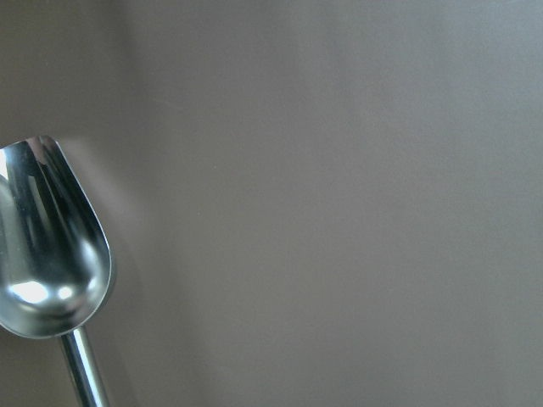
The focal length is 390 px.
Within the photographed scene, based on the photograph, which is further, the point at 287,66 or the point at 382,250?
the point at 382,250

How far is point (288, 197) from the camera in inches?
12.69

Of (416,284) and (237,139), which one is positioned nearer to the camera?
(237,139)

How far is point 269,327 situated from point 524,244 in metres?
0.232

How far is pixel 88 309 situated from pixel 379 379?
250 mm

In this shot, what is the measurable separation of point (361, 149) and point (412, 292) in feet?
0.433

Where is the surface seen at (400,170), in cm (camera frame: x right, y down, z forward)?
(10.5, -2.6, 32.4)

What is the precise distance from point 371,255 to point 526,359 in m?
0.176

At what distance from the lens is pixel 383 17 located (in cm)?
30.7

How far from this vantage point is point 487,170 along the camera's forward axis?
0.327 m

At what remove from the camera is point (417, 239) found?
333 millimetres

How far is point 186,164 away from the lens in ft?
1.032

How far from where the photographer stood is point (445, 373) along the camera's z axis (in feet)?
1.149

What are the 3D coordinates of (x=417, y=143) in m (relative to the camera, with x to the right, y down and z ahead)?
(0.119, -0.048, 0.321)

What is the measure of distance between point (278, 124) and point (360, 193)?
0.088 metres

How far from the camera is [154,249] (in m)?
0.323

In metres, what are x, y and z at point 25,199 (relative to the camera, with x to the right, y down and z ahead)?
(-0.184, -0.002, 0.293)

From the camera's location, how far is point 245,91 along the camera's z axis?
30.9 centimetres

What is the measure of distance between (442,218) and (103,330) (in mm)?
300

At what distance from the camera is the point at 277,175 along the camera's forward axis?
1.048 ft

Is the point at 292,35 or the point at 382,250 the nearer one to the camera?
the point at 292,35
